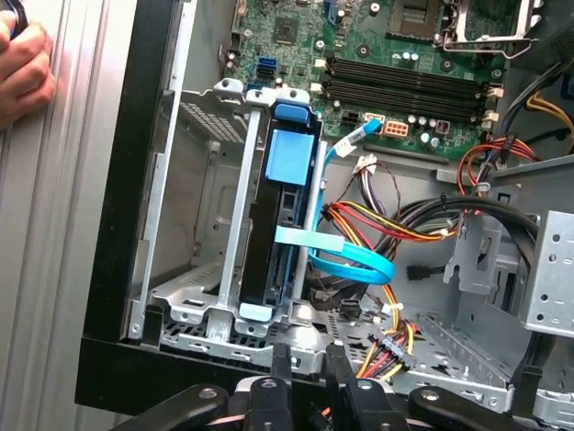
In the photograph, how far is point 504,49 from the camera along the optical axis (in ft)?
0.996

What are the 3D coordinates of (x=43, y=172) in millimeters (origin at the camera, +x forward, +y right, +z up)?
(356, -242, 43)

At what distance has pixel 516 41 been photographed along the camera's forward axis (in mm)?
296

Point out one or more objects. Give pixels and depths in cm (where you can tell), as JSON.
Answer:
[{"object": "flat blue cable", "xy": [345, 254]}, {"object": "disk", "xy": [290, 171], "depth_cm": 18.8}]

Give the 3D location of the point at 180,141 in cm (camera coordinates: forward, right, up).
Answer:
(26.3, -7.7, 5.3)

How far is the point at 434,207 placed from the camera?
11.30 inches

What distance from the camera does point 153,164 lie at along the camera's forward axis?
0.591ft

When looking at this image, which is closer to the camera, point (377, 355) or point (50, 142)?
point (377, 355)

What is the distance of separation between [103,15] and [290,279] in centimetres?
32.9

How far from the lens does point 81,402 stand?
0.582 ft

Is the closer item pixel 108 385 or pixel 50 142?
pixel 108 385

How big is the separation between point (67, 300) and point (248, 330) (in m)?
0.263

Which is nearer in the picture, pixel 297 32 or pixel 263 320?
pixel 263 320

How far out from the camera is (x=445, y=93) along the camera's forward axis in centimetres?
31.4

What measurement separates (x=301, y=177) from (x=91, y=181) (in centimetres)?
26.2

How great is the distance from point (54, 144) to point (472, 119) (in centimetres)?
39.3

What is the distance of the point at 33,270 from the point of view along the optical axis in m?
0.359

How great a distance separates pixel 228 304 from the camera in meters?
0.193
